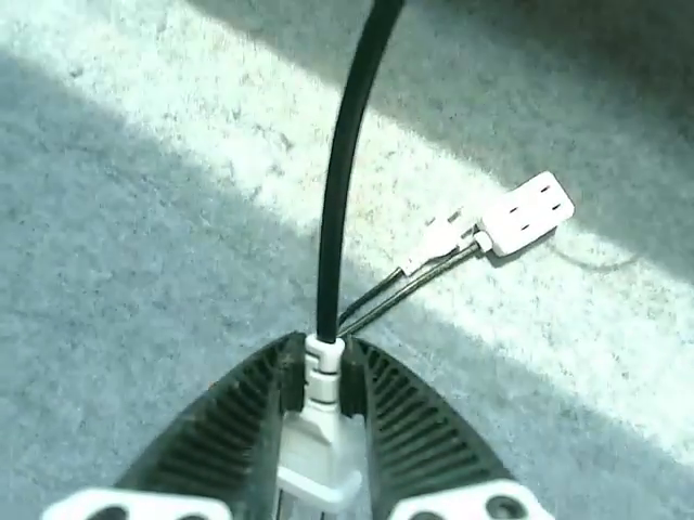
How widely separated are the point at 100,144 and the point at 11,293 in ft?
0.325

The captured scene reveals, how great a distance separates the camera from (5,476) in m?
0.267

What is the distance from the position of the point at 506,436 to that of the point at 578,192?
0.509 feet

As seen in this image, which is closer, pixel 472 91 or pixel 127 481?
pixel 127 481

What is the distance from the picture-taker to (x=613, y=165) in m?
0.310

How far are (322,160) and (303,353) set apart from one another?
7.69 inches

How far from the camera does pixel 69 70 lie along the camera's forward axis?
297mm

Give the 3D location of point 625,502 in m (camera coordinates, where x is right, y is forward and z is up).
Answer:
(0.155, 0.284, -0.140)

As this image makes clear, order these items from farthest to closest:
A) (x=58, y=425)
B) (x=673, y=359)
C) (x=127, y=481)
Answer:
1. (x=673, y=359)
2. (x=58, y=425)
3. (x=127, y=481)

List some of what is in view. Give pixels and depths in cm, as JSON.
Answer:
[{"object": "grey carpet", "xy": [131, 217], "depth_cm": 28.9}, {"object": "white two-prong plug", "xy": [317, 434], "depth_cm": 12.6}]

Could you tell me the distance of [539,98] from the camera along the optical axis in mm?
313

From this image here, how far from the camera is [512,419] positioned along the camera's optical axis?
0.939 ft

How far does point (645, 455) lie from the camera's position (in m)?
0.289

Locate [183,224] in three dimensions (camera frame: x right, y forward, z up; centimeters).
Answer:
(-10.4, 29.0, 2.1)

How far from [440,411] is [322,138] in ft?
0.760

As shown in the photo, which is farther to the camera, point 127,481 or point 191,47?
point 191,47

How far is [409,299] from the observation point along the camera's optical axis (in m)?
0.293

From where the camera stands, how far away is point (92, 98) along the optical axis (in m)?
0.296
